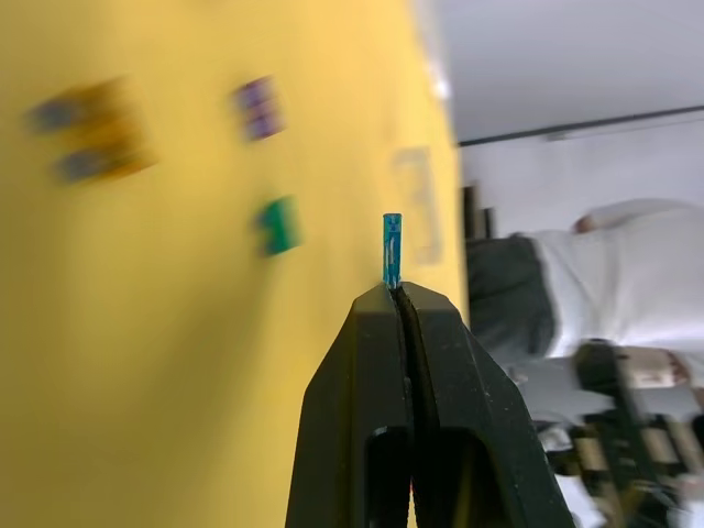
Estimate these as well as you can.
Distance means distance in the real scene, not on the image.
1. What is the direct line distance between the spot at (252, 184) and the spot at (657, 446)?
24.4 cm
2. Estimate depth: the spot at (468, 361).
6.6 cm
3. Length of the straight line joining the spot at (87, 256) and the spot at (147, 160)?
2.6 cm
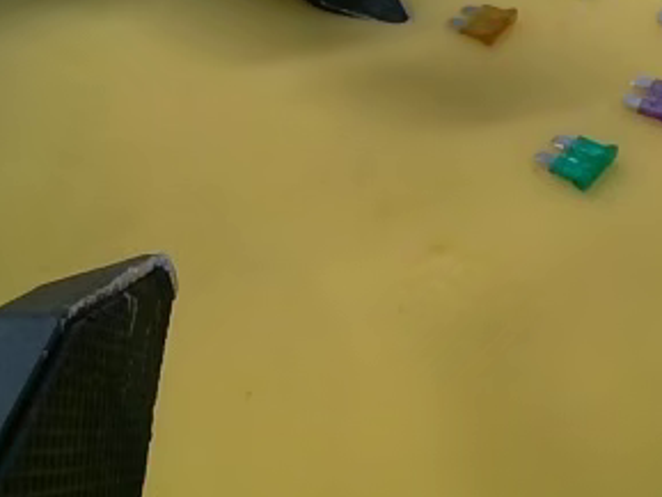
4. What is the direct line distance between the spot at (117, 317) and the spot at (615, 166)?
20.1 cm
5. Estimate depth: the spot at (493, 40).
30.0 cm
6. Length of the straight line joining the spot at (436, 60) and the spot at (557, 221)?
7.8 cm
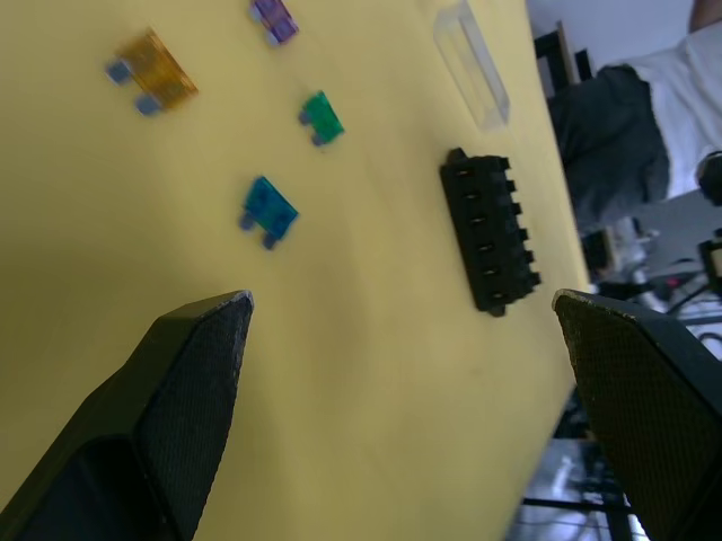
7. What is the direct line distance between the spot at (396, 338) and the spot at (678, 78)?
108.1 cm
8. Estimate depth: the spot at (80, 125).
10.4 cm
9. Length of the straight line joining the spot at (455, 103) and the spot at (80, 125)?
26.7 cm
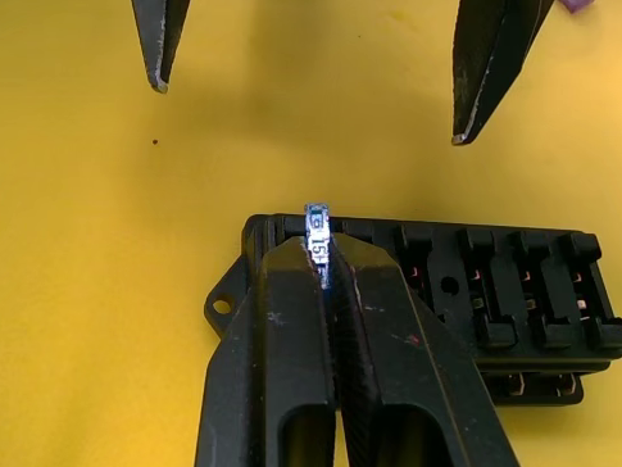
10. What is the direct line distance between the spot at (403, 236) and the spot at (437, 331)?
5.8 cm
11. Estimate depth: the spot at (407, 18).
20.3 cm
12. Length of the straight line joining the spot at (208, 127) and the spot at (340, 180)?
4.5 cm
